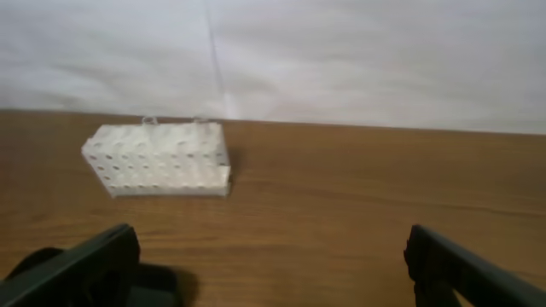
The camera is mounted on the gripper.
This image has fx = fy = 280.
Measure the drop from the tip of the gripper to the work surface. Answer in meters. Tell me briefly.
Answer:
The drop is 0.229 m.
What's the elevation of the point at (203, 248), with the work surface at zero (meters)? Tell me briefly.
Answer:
It's 0.000 m up.
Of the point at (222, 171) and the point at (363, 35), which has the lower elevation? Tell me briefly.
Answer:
The point at (222, 171) is lower.
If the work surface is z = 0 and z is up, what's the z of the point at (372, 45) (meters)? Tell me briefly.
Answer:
It's 0.157 m up.
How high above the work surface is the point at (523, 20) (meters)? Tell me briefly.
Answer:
It's 0.192 m up.
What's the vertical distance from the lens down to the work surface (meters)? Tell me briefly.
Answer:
The camera is at 0.315 m.
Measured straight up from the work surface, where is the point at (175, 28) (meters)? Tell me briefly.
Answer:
It's 0.183 m up.
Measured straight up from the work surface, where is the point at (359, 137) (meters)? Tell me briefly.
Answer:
It's 0.000 m up.
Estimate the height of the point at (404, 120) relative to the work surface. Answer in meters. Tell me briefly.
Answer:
Its height is 0.023 m.
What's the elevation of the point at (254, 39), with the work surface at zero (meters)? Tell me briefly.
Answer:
It's 0.166 m up.
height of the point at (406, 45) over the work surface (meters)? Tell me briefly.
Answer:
It's 0.157 m up.
